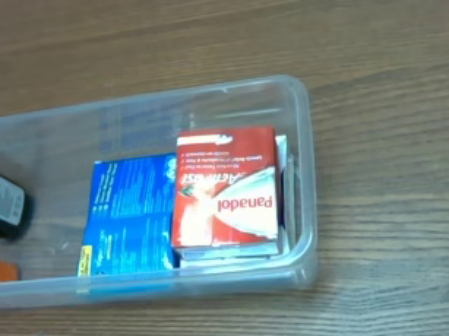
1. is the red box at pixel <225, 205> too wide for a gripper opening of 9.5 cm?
no
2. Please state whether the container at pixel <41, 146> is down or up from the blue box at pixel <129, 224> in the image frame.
up
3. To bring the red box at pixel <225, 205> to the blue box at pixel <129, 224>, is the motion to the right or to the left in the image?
left
